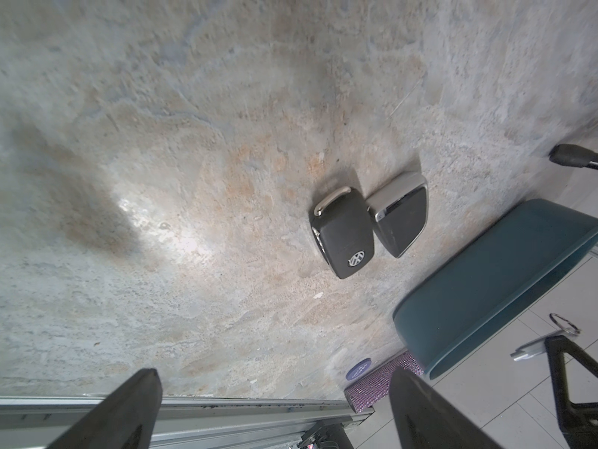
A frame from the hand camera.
[request] Report the depth value at point (541, 30).
[reply] 16.1 centimetres.
[request] Report the depth value at point (451, 379).
[reply] 75.7 centimetres.
[request] Report the depth value at point (446, 424).
[reply] 6.6 centimetres.
[request] Report the depth value at point (323, 232).
[reply] 13.8 centimetres.
[request] Report the depth value at point (401, 274).
[reply] 26.4 centimetres.
